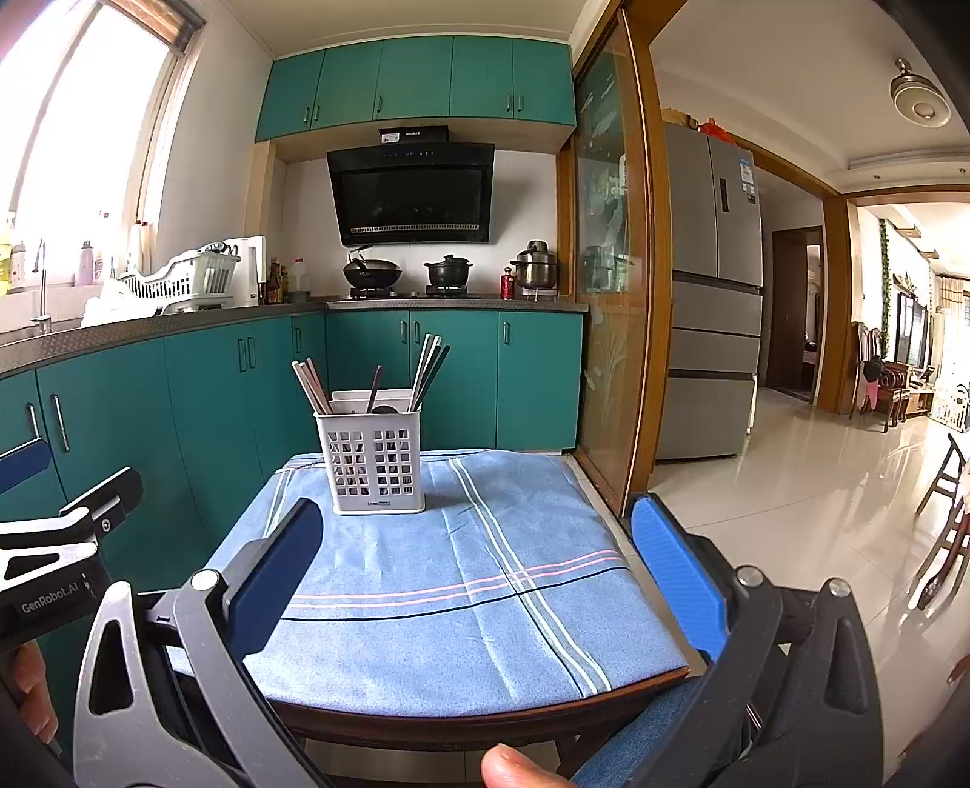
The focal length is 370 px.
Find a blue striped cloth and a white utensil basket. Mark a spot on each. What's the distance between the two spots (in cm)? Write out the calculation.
Blue striped cloth: pixel (503, 597), depth: about 35.8 cm
White utensil basket: pixel (371, 453), depth: about 48.7 cm
Difference across the image: about 22.1 cm
Depth difference = 48.7 - 35.8 = 12.9 cm
Total distance = sqrt(difference across the image^2 + depth difference^2) = sqrt(22.1^2 + 12.9^2) = 25.6 cm
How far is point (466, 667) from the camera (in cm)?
26.4
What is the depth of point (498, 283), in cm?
220.3
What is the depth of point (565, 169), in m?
1.953
